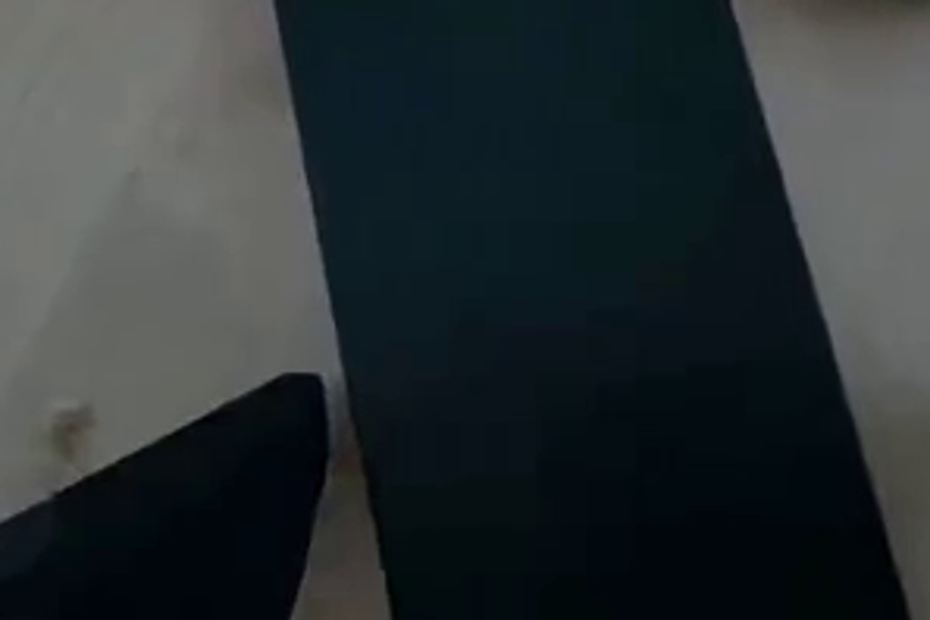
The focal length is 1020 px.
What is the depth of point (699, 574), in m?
0.106
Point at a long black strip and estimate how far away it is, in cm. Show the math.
Position in the image: (649, 599)
Opposite edges: (328, 284), (783, 194)
Apparent span = √((783 - 328)² + (284 - 194)²) = 464 px
Actual span ≈ 5.2 cm
Depth = focal length · actual span / apparent span = 1020 · 5.2 / 464 = 11.4 cm
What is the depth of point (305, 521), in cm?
10.5
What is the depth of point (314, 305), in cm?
12.7
